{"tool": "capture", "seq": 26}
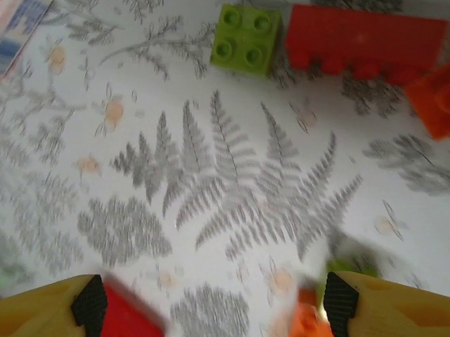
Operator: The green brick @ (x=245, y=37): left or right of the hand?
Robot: right
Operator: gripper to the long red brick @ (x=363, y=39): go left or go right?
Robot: right
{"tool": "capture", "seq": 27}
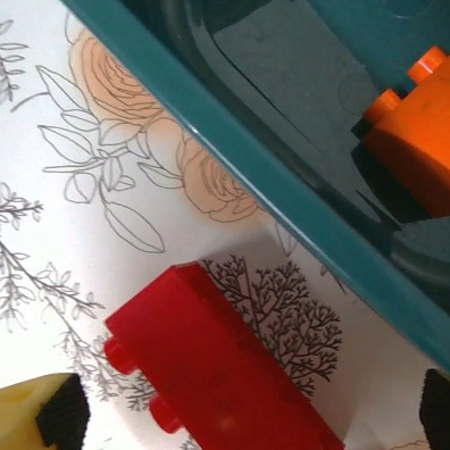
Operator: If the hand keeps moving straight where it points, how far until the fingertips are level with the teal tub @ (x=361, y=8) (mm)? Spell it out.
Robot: sixty-five millimetres
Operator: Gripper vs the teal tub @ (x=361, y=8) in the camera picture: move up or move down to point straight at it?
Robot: up
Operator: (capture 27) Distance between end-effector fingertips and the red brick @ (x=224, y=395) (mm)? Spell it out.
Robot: seven millimetres
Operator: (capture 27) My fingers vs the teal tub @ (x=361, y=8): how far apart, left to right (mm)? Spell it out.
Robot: right thirty millimetres
